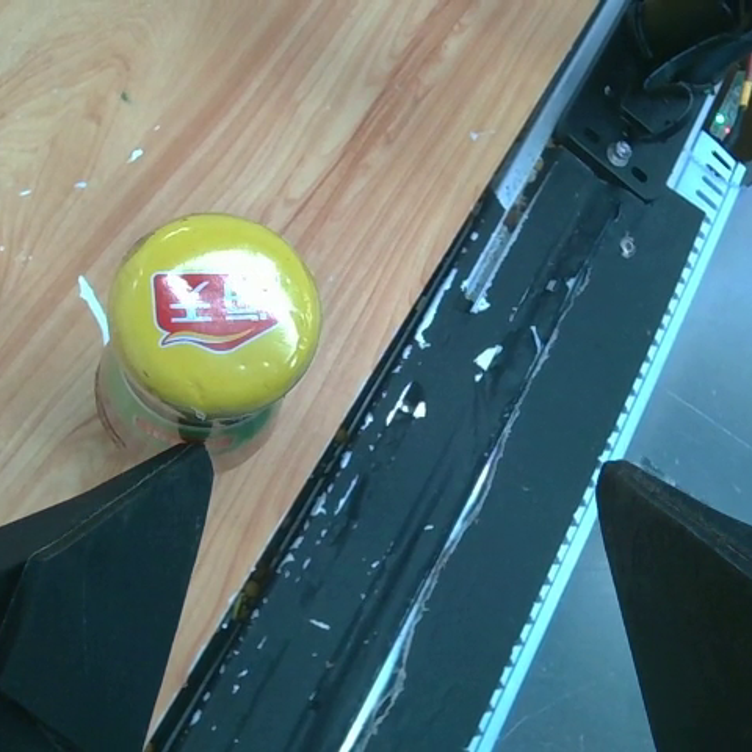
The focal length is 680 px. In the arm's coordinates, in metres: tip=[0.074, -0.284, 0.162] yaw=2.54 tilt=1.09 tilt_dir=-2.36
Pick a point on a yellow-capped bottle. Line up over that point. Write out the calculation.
Yellow-capped bottle: at (215, 309)
Where the gripper would land: (284, 485)
Offset right in the picture ≈ -0.044 m
Offset up in the picture ≈ 0.020 m
Picture right, in the arm's axes = (cos(yaw), sin(yaw)) = (cos(2.54), sin(2.54)) = (-0.824, 0.566)
Picture up, in the arm's axes = (-sin(yaw), cos(yaw)) = (-0.566, -0.824)
Move = offset right × picture right + offset up × picture up = -0.044 × (-0.824, 0.566) + 0.020 × (-0.566, -0.824) = (0.025, -0.041) m
Target = tip + move = (0.074, -0.284) + (0.025, -0.041) = (0.099, -0.325) m
Distance to move = √(0.025² + (-0.041)²) = 0.048 m
Lined up before the move (within 0.02 m)? 0.048 ≥ 0.02, so no
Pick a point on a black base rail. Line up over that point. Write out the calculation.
Black base rail: at (464, 517)
Where the gripper would land: (284, 485)
Offset right in the picture ≈ 0.085 m
Offset up in the picture ≈ -0.013 m
Picture right, in the arm's axes = (cos(yaw), sin(yaw)) = (cos(2.54), sin(2.54)) = (-0.824, 0.566)
Picture up, in the arm's axes = (-sin(yaw), cos(yaw)) = (-0.566, -0.824)
Move = offset right × picture right + offset up × picture up = 0.085 × (-0.824, 0.566) + (-0.013) × (-0.566, -0.824) = (-0.063, 0.059) m
Target = tip + move = (0.074, -0.284) + (-0.063, 0.059) = (0.011, -0.225) m
Distance to move = √((-0.063)² + 0.059²) = 0.086 m
Lined up before the move (within 0.02 m)? 0.086 ≥ 0.02, so no
